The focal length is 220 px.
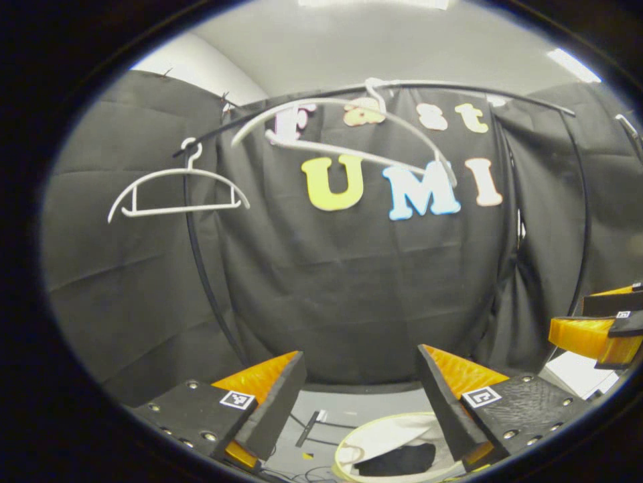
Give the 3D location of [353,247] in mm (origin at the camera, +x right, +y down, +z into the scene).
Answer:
(115, 24, 770)

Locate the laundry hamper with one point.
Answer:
(358, 448)

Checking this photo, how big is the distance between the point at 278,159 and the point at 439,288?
872 millimetres

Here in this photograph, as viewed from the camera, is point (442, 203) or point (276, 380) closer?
point (276, 380)

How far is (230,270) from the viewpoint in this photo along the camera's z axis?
0.865 metres

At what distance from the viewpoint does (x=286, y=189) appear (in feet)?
2.696

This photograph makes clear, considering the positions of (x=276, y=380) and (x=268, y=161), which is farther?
(x=268, y=161)

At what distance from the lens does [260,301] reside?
0.868 metres

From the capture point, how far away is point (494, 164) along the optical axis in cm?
63.5

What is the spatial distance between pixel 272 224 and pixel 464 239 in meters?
0.760

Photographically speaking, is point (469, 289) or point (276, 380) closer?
point (276, 380)

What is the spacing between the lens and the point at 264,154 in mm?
811

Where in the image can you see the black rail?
(465,87)

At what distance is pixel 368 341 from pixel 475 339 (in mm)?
535

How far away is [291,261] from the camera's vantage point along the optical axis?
839mm

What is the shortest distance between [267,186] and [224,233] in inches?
11.37

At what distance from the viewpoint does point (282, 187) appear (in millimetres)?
822

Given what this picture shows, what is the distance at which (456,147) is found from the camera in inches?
27.03

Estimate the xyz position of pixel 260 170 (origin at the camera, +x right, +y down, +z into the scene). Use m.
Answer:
(-0.263, -0.331, 0.822)
